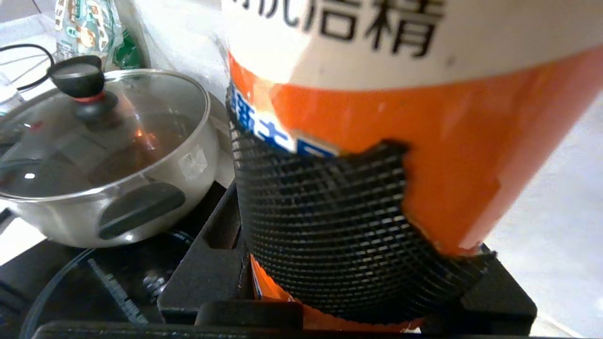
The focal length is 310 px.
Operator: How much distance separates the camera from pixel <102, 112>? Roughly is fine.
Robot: 35cm
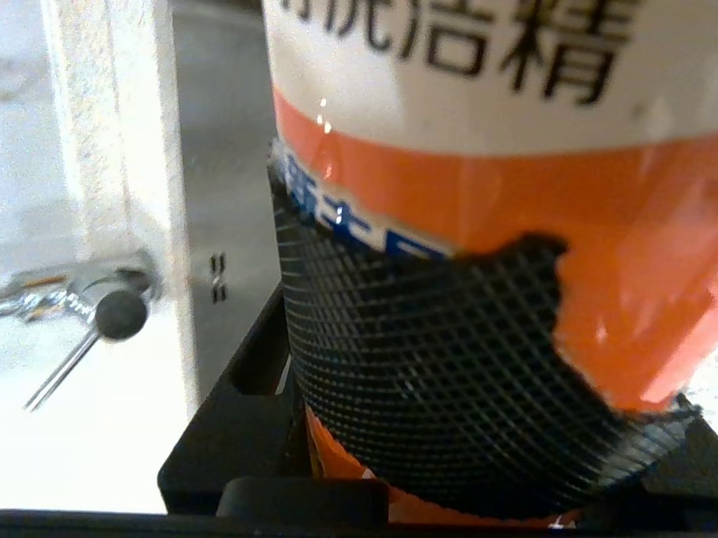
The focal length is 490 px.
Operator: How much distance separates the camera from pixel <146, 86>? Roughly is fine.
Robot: 42cm
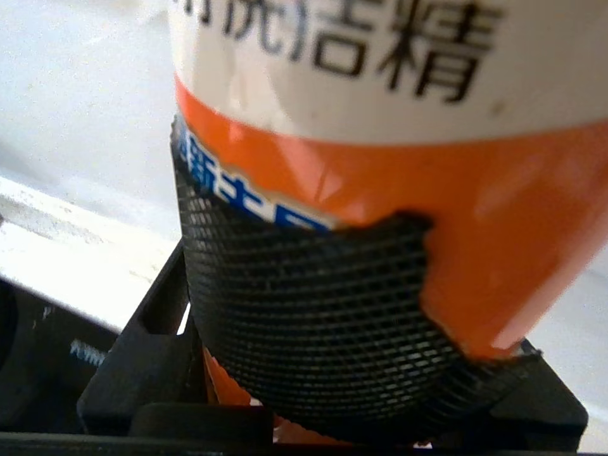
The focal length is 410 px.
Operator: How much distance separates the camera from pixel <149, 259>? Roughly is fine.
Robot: 35cm
